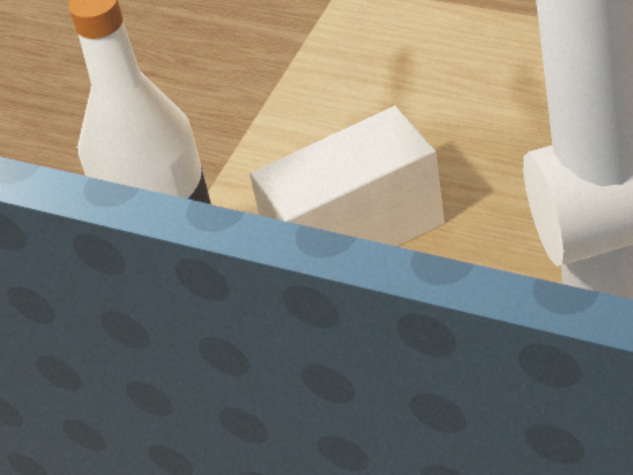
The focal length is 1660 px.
> depth from camera for the block @ (358, 182)
In m, please. Digits only.
1.191
> Which is more close to camera, the spot at pixel (19, 234) or the spot at pixel (131, 69)?
spot at pixel (19, 234)
> Which lies at a shorter distance from the camera: the spot at pixel (419, 244) or the spot at pixel (74, 82)?
spot at pixel (419, 244)
> I'd like the distance from the camera to the spot at pixel (111, 64). In m, please. Digits only.
1.027
> Compute the norm of the vector from the spot at pixel (131, 69) to the block @ (358, 182). In m, please. Digits only.
0.220
> How far does the camera sit from the spot at pixel (532, 261) (m)? Digits only.
1.220
